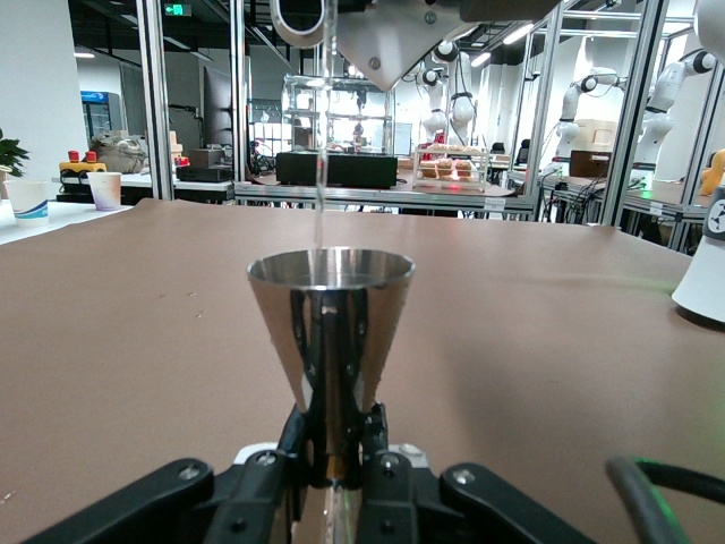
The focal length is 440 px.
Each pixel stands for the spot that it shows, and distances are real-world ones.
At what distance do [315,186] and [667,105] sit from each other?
1895mm

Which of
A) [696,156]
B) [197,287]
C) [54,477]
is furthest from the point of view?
[696,156]

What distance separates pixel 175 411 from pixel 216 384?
4.0 cm

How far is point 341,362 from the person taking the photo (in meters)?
0.109

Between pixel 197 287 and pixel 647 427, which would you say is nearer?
pixel 647 427

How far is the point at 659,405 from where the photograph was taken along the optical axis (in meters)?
0.330

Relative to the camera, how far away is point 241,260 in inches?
25.95

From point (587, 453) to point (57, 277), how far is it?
1.971 ft

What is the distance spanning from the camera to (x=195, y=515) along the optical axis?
4.16 inches

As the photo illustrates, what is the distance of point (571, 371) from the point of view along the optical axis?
0.375 metres

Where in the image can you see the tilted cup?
(301, 22)

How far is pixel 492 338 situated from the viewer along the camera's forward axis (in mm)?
435

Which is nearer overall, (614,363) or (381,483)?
(381,483)

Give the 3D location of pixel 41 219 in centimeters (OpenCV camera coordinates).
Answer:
(-64.0, -11.3, 85.7)

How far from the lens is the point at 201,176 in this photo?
1.774 meters

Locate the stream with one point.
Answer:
(322,147)

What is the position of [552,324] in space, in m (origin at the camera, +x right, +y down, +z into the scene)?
(0.202, 0.052, 0.476)

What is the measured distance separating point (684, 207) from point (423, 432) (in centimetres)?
196.8

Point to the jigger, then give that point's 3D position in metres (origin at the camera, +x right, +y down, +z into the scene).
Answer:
(329,330), at (-0.009, 0.013, 0.104)

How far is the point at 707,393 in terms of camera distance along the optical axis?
349 mm
